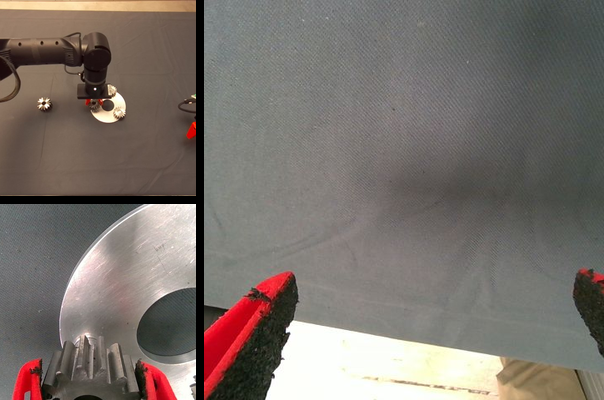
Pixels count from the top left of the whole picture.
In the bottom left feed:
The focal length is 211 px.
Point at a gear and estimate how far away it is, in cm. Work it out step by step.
Location: (92, 398)
Edge pixels: (42, 389), (138, 389)
Size in pixels = 138 − 42 = 96 px
Physical size ≈ 3.6 cm
Distance = focal length × physical size / size in pixels = 211 × 3.6 / 96 = 7.9 cm
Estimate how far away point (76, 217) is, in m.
0.098
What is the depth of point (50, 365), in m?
0.087
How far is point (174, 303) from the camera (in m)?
0.117
